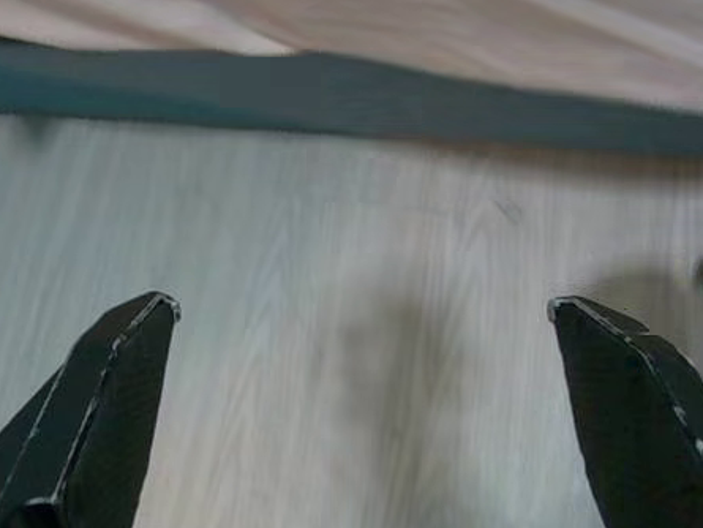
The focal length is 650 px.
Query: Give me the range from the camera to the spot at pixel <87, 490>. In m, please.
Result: It's 0.07 metres away.
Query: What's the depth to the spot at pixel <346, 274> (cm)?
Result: Looks like 54 centimetres.
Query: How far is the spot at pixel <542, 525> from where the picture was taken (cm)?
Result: Roughly 46 centimetres.
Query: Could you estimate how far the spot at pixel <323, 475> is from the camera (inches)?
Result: Roughly 20 inches.
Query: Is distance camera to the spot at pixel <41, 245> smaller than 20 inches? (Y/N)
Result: N.
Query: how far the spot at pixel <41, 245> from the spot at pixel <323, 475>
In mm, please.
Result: Roughly 382 millimetres in a straight line.
